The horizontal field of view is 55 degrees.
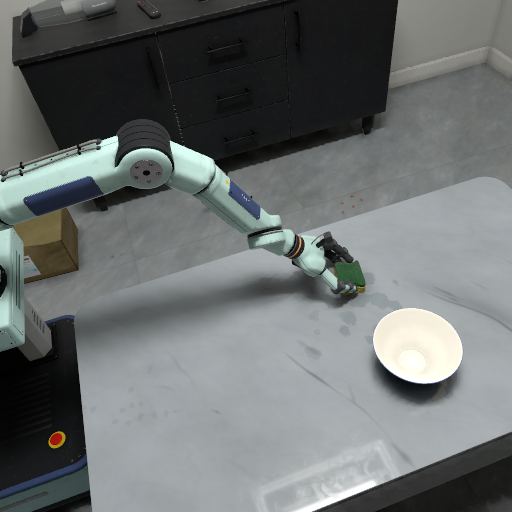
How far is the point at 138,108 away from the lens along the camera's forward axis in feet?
6.657

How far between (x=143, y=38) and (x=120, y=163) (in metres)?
1.208

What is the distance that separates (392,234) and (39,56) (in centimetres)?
138.7

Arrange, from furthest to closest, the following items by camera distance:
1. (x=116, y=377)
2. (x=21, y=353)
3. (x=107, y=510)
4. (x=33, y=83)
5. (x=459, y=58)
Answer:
(x=459, y=58), (x=33, y=83), (x=21, y=353), (x=116, y=377), (x=107, y=510)

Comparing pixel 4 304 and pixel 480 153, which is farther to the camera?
pixel 480 153

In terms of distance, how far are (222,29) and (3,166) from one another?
133.5cm

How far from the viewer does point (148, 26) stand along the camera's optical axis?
1.819m

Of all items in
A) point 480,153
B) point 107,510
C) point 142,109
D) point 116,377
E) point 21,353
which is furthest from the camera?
point 480,153

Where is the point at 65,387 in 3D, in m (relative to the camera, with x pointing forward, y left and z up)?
(1.492, 0.581, -0.401)

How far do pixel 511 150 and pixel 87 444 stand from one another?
2.299m

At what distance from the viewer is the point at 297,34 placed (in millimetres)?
2025

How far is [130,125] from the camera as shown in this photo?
867 mm

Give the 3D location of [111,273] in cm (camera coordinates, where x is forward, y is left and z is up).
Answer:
(213.0, 62.9, -7.6)

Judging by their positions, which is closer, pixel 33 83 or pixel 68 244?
pixel 33 83

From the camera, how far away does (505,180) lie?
2.271 metres

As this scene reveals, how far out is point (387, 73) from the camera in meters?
2.305

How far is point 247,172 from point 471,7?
155.2 cm

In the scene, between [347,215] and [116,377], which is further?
[347,215]

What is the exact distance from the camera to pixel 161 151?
0.848 metres

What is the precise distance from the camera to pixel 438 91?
280.4 cm

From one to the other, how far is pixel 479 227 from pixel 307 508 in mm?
891

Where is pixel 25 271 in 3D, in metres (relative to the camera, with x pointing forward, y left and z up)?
(2.088, 0.984, -0.066)

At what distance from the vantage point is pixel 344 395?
3.590 feet
